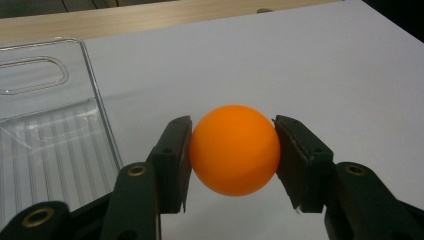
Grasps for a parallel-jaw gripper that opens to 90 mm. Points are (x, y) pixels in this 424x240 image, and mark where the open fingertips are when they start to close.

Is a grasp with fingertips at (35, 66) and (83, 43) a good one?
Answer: No

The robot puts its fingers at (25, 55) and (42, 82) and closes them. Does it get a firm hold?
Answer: No

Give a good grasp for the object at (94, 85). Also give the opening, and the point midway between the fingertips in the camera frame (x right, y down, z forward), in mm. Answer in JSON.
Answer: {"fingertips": [[22, 59], [106, 63]], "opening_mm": 84, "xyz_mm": [-164, -66, 241]}

